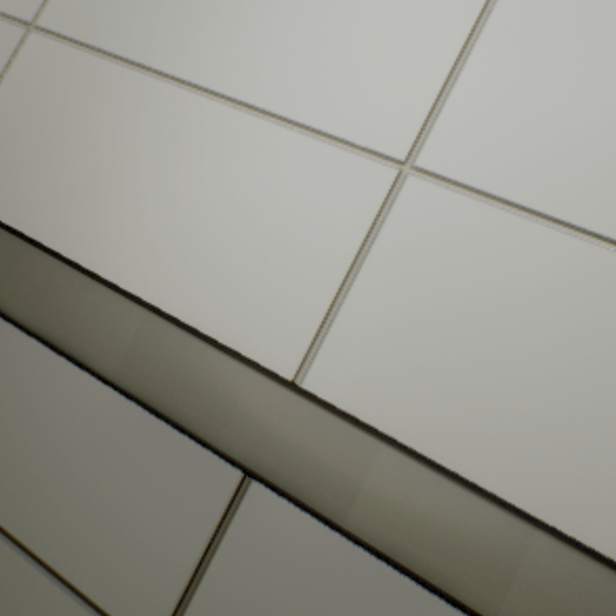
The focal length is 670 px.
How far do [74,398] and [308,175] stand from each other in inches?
25.8

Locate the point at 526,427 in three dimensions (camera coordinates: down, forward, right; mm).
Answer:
(187, 1195, 345)

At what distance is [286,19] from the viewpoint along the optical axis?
1.41 meters

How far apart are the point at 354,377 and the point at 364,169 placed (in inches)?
15.7

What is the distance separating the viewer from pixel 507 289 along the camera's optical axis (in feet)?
4.06

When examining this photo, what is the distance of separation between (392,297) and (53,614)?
0.87 meters

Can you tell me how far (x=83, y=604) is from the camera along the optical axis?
127 cm

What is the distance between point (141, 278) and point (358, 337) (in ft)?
1.50

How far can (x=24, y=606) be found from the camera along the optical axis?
1289 mm

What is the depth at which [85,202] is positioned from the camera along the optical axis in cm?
142

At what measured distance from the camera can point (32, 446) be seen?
1343 mm

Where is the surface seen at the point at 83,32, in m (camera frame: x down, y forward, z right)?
(-0.67, 1.51, -0.54)

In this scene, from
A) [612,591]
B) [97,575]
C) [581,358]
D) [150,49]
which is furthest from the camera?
[150,49]

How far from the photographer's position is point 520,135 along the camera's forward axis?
128cm

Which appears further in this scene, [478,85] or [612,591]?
[478,85]

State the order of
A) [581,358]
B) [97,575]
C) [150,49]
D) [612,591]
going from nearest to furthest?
1. [612,591]
2. [581,358]
3. [97,575]
4. [150,49]

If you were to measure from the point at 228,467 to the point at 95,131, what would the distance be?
0.79 metres

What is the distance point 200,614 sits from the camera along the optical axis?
1.23 metres

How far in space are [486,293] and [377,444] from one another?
326 millimetres

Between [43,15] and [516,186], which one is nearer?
[516,186]

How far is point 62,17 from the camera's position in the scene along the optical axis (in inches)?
60.1

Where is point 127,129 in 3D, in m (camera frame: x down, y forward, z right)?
(-0.40, 1.44, -0.41)

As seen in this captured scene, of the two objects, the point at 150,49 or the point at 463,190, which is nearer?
the point at 463,190
